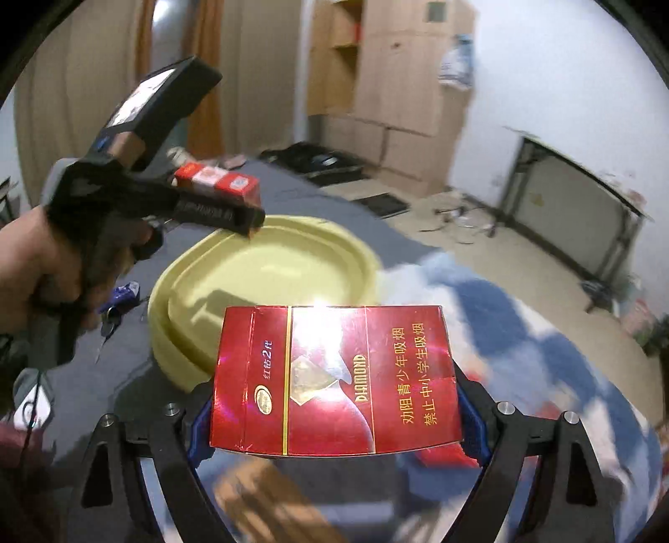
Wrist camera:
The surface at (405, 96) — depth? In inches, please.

55.3 inches

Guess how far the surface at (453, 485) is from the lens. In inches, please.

6.6 inches

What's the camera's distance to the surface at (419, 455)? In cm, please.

19.4 centimetres

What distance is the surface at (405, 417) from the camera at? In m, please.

0.078 metres

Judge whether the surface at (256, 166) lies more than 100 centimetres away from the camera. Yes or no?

No

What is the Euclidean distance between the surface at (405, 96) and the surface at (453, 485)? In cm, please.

199.0 centimetres

